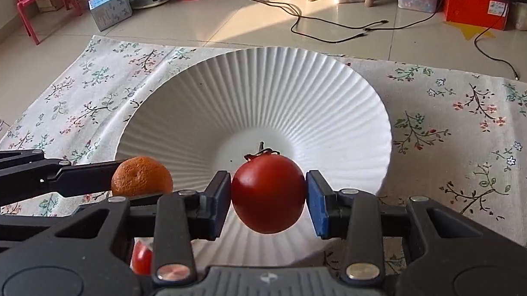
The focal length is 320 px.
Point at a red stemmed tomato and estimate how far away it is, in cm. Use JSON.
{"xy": [269, 196], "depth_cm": 13.6}
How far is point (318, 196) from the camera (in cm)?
11.4
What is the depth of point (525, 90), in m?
0.245
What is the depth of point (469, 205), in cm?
18.8
